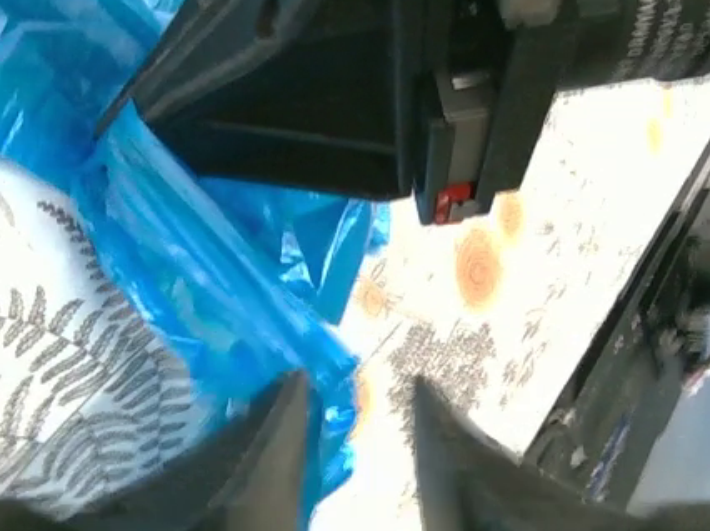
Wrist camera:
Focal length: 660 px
Q: For my depth test, please say which of the point at x=187, y=431 and the point at x=167, y=220 is the farther object.
A: point at x=187, y=431
Q: So which is further, the point at x=665, y=390 or the point at x=190, y=496?
A: point at x=665, y=390
Q: Depth-wise, the point at x=654, y=292 or the point at x=327, y=182: which comes first?
A: point at x=327, y=182
Q: I want to know how far the point at x=679, y=160 is from the camera. (in centimeters) Digits only.
A: 53.9
Q: How far is the point at x=190, y=496 to the point at x=167, y=220 in centimeters? Digits only.
A: 9.7
